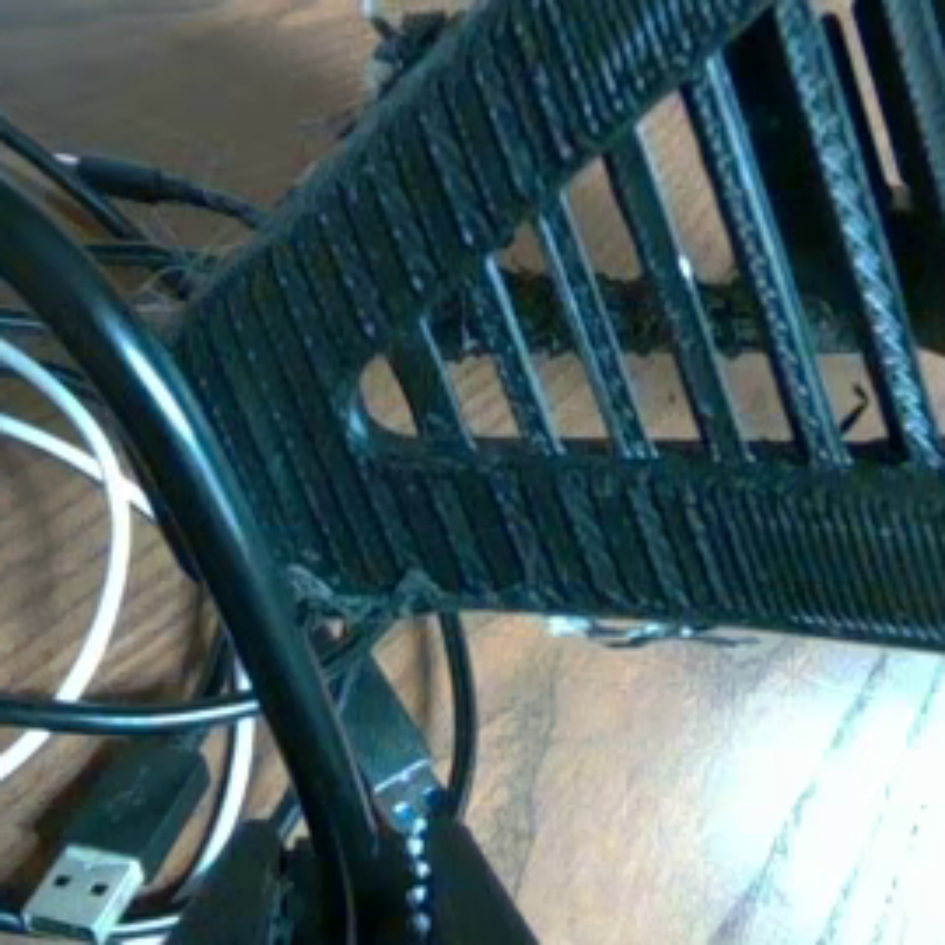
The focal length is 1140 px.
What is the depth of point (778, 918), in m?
0.239
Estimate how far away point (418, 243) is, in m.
0.065
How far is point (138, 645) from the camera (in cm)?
20.1
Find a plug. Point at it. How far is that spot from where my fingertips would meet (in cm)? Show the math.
Where the fingertips would meet: at (343, 886), depth ≈ 9.5 cm
Plug: at (141, 803), depth ≈ 17.3 cm
Forward = object depth - fingertip depth = 17.3 - 9.5 = 7.8 cm
Right of the fingertips ≈ -3.2 cm
Down from the fingertips ≈ 1.5 cm
Distance = √(forward² + right² + down²) = √(7.8² + (-3.2)² + 1.5²) = 8.6 cm
